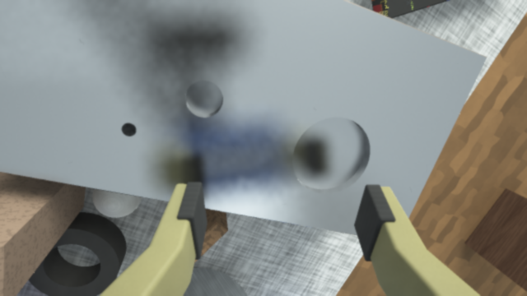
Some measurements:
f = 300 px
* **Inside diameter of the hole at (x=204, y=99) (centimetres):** 1.6
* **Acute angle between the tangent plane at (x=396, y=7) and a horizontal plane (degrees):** 0
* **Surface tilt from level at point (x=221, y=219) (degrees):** 90
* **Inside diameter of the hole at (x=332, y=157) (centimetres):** 4.0
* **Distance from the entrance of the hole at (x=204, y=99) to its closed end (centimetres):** 0.6
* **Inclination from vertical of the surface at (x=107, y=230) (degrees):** 0
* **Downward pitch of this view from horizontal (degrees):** 69
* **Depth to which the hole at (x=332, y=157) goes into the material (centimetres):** 0.5
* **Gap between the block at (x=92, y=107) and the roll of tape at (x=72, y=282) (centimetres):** 5.0
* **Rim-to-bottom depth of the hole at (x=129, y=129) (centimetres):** 1.1
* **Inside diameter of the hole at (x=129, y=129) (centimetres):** 0.6
